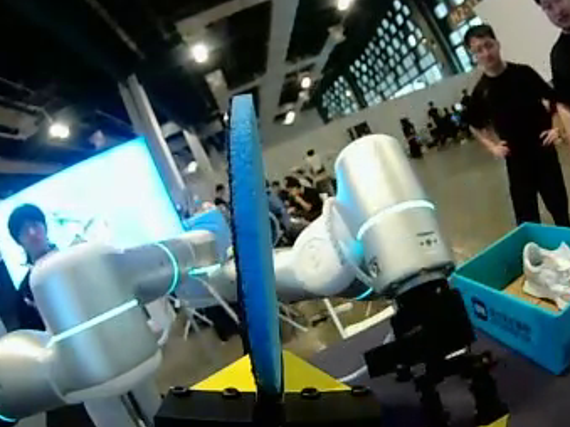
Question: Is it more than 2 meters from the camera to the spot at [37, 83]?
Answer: Yes.

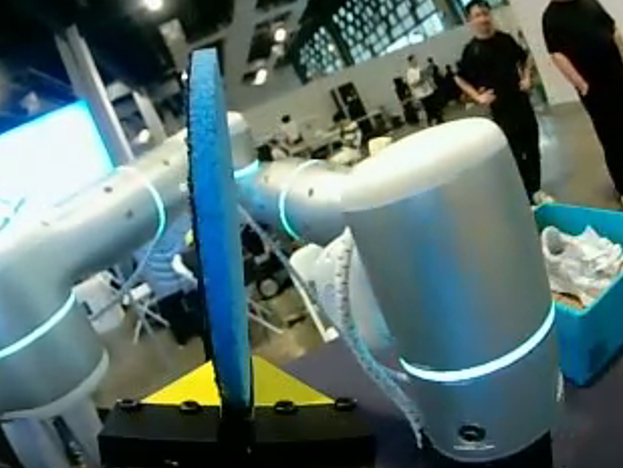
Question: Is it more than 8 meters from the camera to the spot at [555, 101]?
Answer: No.

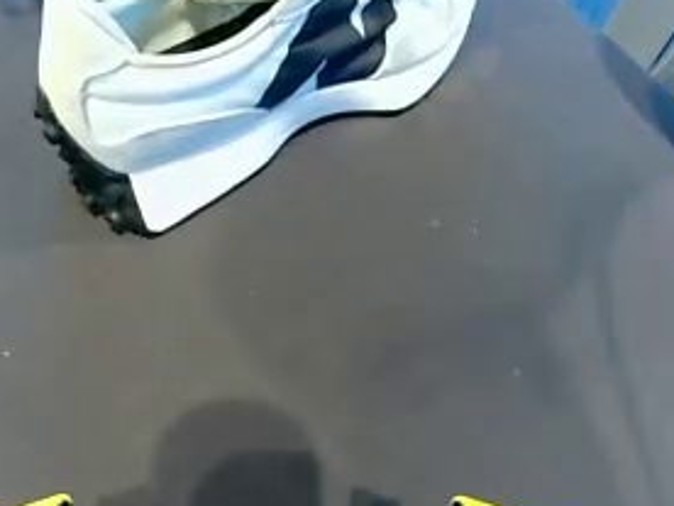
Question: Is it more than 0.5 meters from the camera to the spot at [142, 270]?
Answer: No.

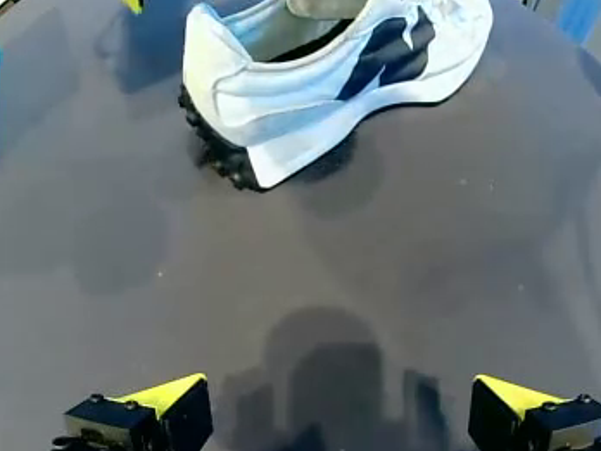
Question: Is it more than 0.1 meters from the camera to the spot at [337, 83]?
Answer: Yes.

